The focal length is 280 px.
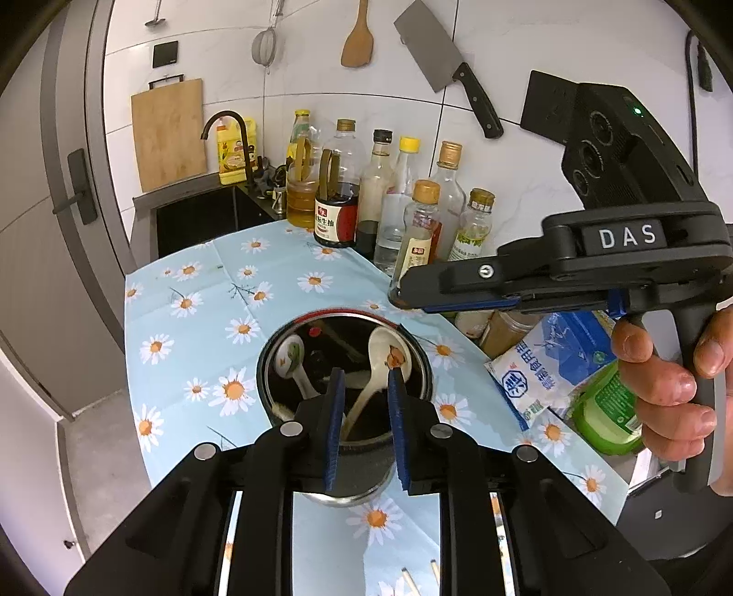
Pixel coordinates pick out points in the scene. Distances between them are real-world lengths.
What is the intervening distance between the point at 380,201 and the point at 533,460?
0.472 m

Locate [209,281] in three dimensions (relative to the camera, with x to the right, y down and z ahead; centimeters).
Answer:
(-29.1, -4.6, 45.9)

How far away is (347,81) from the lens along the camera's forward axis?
1.546 ft

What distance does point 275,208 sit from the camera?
0.686 m

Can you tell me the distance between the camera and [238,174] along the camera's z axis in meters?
0.849

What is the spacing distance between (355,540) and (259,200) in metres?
0.818

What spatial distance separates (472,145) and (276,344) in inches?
15.00

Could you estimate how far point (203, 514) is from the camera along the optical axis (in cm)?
4.4

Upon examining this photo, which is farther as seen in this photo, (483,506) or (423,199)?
(423,199)

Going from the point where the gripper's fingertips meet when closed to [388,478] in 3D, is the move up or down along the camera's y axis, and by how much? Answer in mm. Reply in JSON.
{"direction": "down", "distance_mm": 144}

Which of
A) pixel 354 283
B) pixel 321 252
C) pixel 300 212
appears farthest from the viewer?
pixel 300 212

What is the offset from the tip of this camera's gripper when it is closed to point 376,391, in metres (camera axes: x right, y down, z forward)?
(0.006, 0.029, 0.075)

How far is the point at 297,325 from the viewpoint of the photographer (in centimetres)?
19.2

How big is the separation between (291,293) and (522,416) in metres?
0.399

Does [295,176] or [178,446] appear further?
[295,176]

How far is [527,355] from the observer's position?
322mm

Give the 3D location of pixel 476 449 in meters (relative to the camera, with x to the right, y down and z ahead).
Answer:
(0.031, 0.041, 0.069)

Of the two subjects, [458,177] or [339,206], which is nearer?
[458,177]

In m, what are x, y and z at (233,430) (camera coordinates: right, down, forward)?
(-0.153, 0.140, 0.273)

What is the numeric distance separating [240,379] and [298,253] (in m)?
0.299

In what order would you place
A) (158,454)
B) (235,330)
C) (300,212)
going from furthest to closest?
(300,212)
(235,330)
(158,454)

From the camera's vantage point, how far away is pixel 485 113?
0.293m

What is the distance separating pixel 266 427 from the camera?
0.283 meters

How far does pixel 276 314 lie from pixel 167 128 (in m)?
0.821

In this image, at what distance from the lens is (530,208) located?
324mm

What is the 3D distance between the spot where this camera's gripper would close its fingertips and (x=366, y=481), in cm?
11.9

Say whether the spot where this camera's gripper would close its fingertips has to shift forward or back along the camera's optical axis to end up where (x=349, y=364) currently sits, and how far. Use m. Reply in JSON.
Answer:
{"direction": "forward", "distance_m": 0.096}
